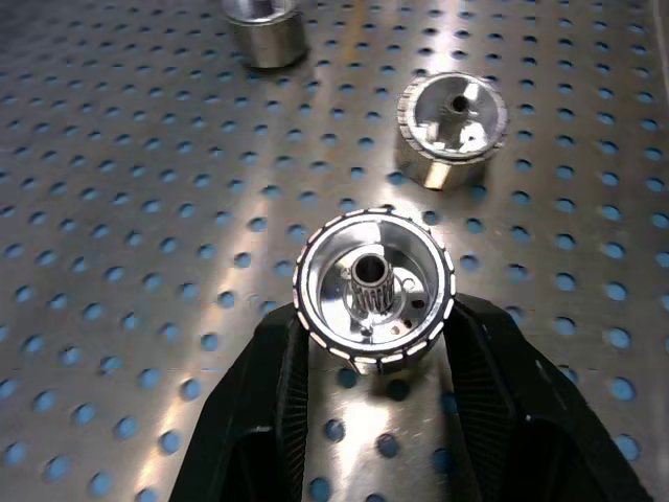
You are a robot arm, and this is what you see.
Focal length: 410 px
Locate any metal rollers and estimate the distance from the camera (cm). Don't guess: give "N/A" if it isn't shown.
(x=374, y=290), 10 centimetres
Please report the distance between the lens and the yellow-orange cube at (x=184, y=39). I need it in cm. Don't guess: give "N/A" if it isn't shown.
N/A
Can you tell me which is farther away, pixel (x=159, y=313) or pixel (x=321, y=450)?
Pixel (x=159, y=313).
